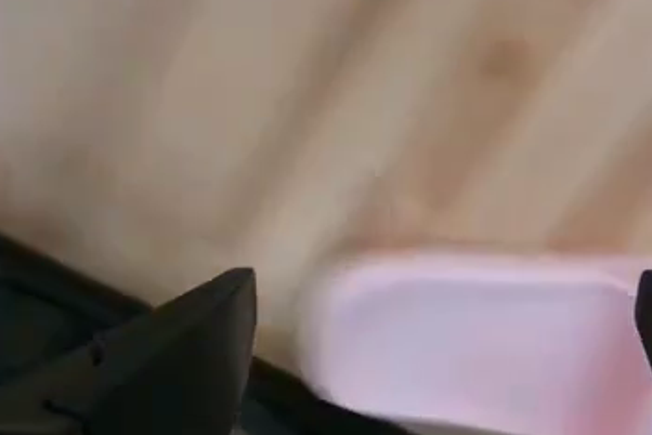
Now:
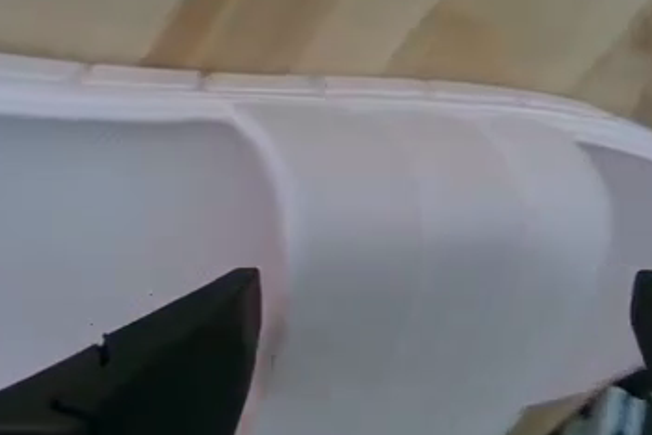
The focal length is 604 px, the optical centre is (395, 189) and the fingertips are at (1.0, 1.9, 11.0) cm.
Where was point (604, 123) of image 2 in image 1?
out of view
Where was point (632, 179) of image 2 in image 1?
out of view
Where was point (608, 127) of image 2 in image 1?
out of view
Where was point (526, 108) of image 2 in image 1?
out of view
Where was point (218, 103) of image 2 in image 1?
[594, 271]
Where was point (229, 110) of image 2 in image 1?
[599, 274]
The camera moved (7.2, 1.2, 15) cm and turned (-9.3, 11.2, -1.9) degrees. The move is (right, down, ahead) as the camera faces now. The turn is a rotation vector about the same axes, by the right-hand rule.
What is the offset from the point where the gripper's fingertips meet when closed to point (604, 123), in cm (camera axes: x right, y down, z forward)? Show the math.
In image 1: out of view, so can't triangulate
Estimated depth ~ 15.3 cm
Right of the camera = (x - centre x) * depth / focal length = (604 - 395) * 15.3 / 604 = 5.3 cm
Down from the camera = (y - centre y) * depth / focal length = (123 - 189) * 15.3 / 604 = -1.7 cm
Offset = (right, down, depth) - fingertips = (5.3, -1.7, 15.3) - (1.0, 1.9, 11.0) = (4.3, -3.6, 4.3) cm
Is that point where the fingertips would close? no
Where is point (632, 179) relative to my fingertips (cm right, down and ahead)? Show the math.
In image 1: out of view, so can't triangulate
Estimated depth ~ 16.2 cm
Right of the camera = (x - centre x) * depth / focal length = (632 - 395) * 16.2 / 604 = 6.4 cm
Down from the camera = (y - centre y) * depth / focal length = (179 - 189) * 16.2 / 604 = -0.3 cm
Offset = (right, down, depth) - fingertips = (6.4, -0.3, 16.2) - (1.0, 1.9, 11.0) = (5.4, -2.2, 5.2) cm
Is that point where the fingertips would close? no
